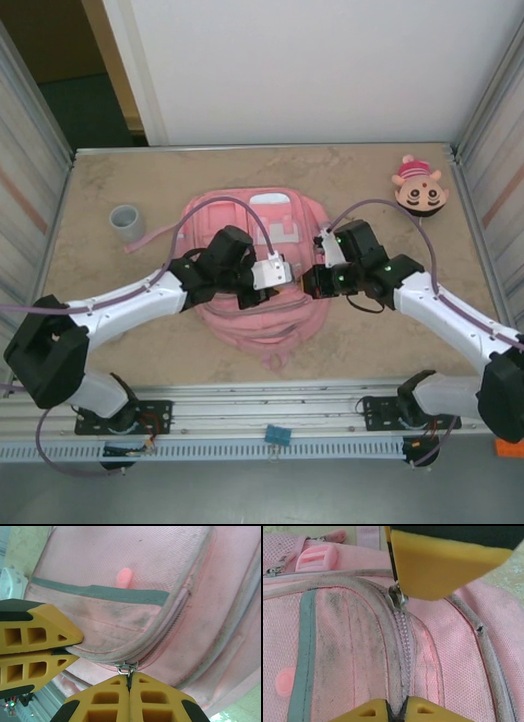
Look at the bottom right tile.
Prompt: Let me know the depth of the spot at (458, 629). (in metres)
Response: 0.125 metres or so.

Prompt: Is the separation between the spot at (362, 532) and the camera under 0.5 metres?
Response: yes

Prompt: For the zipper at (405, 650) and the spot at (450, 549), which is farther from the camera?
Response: I'd go with the zipper at (405, 650).

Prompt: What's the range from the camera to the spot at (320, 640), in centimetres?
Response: Estimated at 12.6 centimetres.

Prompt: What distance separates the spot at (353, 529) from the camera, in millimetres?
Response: 292 millimetres or so.

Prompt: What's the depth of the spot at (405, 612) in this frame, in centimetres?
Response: Depth: 10.8 centimetres.

